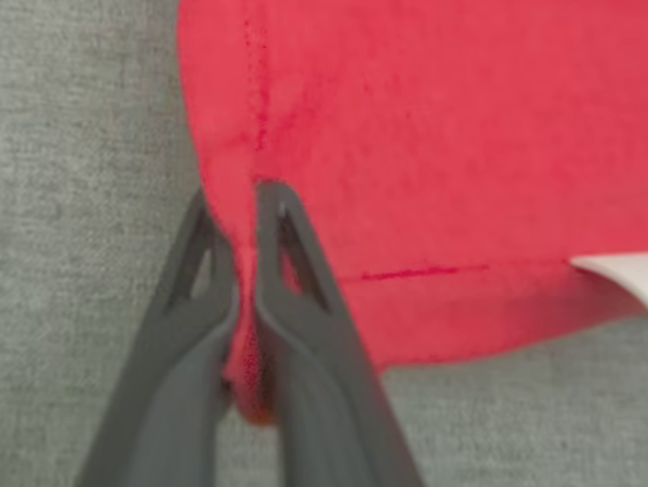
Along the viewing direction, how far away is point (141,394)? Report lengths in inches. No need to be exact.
approx. 3 in
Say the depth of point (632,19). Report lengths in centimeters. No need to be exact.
approx. 17 cm
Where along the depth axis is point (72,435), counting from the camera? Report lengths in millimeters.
approx. 120 mm
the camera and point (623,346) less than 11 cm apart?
no
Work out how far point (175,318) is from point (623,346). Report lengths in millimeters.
approx. 104 mm
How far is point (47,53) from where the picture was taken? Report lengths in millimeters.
approx. 134 mm
